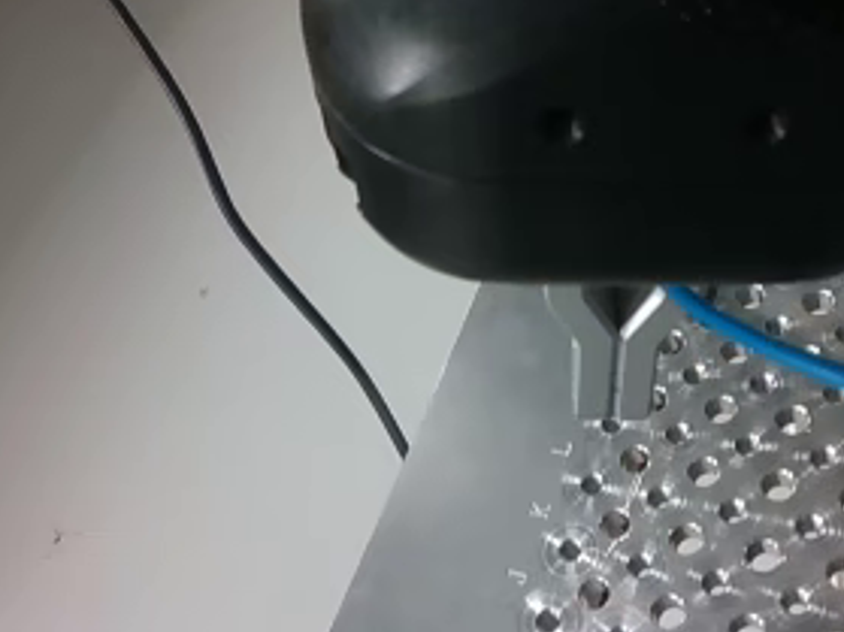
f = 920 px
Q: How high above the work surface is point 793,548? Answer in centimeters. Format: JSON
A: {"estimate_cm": 0.0}
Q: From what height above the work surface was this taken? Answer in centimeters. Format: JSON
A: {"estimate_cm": 23.2}
